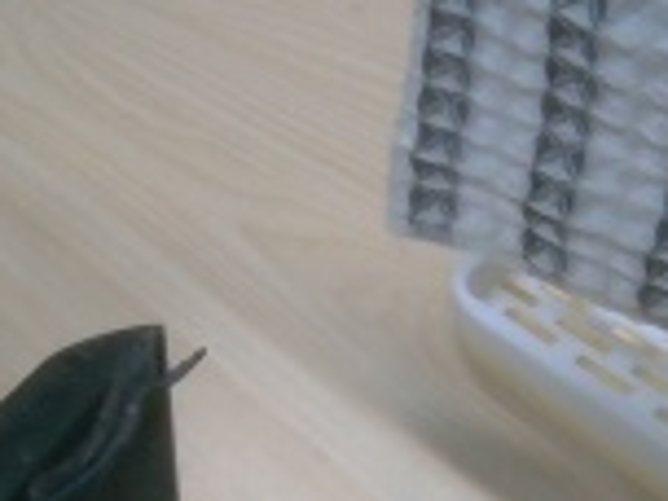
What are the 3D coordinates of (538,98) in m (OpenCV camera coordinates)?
(0.051, -0.038, 0.238)

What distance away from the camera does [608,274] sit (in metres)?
0.246

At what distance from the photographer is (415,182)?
27.1 centimetres

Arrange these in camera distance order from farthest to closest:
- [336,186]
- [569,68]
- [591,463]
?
[336,186], [591,463], [569,68]

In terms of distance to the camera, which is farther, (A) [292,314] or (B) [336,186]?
(B) [336,186]

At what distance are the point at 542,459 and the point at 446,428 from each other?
0.108 feet

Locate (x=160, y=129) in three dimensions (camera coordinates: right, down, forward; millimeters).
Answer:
(-79, -55, 454)

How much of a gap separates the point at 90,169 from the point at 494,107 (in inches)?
9.54

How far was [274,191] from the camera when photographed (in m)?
0.409

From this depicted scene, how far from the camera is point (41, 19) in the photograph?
54.8 cm

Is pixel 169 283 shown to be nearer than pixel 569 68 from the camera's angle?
No

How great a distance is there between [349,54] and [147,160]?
0.115m

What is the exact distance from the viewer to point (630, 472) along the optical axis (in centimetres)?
27.9

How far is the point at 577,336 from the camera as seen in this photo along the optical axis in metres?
0.306

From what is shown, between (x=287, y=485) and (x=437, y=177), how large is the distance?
10.7cm

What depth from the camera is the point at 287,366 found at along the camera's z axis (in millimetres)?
334

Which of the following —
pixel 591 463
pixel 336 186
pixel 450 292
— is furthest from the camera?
pixel 336 186

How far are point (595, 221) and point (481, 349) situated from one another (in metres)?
0.084

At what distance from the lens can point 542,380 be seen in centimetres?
29.3

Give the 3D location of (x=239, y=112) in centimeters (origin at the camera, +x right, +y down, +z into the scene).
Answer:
(-4.3, -6.4, 45.6)

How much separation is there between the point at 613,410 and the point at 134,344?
0.208 metres

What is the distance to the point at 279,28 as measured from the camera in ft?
1.669
